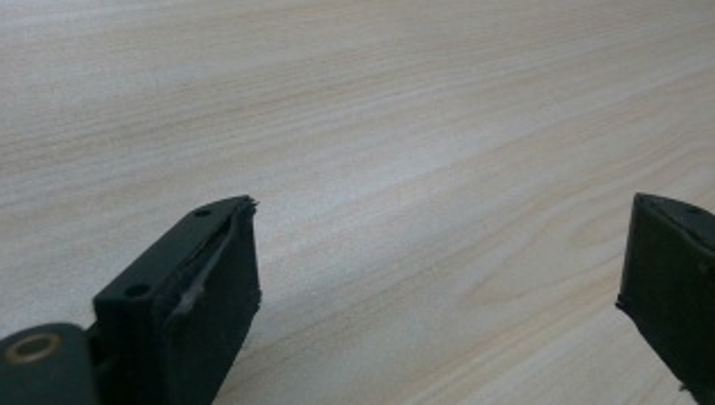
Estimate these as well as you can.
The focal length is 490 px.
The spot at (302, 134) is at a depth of six inches.
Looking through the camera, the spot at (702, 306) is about three inches away.
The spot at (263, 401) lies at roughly five inches from the camera.
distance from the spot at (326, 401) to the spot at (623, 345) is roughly four inches
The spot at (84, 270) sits five inches from the camera.
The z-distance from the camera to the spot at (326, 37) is seven inches.
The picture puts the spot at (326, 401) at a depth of five inches.
